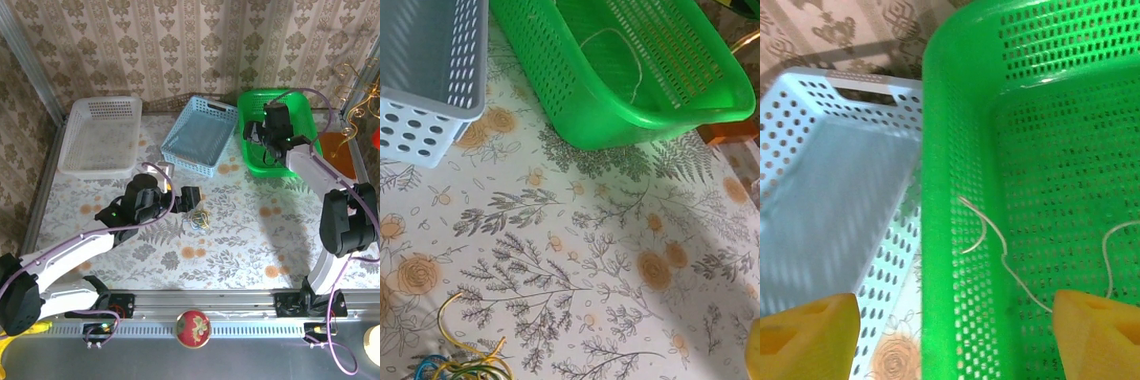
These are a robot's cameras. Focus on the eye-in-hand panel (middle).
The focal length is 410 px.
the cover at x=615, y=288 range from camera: 35.6 centimeters.
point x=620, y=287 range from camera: 35.9 centimeters.
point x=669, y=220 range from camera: 44.3 centimeters.
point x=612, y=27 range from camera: 57.8 centimeters.
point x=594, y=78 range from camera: 32.3 centimeters.
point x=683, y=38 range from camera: 52.7 centimeters.
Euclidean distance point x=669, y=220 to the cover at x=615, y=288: 12.1 centimeters.
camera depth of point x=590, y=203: 39.2 centimeters.
